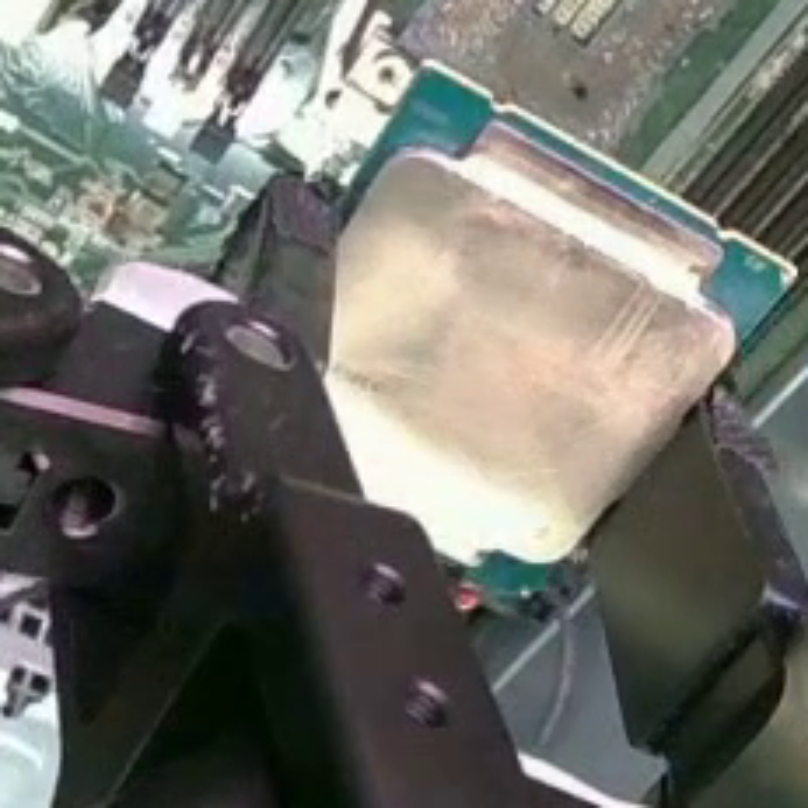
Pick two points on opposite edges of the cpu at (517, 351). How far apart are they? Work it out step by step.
Physical size: about 4.1 cm
Opposite edges: (336, 249), (668, 436)
Size in pixels = sqrt((668 - 336)^2 + (436 - 249)^2) = 381 px
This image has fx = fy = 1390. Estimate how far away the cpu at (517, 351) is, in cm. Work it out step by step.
Distance = focal length * physical size / size in pixels = 1390 * 4.1 / 381 = 15.0 cm
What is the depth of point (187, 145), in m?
0.292
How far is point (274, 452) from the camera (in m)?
0.100
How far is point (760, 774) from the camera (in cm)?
10.9
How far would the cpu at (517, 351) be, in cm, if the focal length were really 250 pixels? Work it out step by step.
Distance = focal length * physical size / size in pixels = 250 * 4.1 / 381 = 2.7 cm
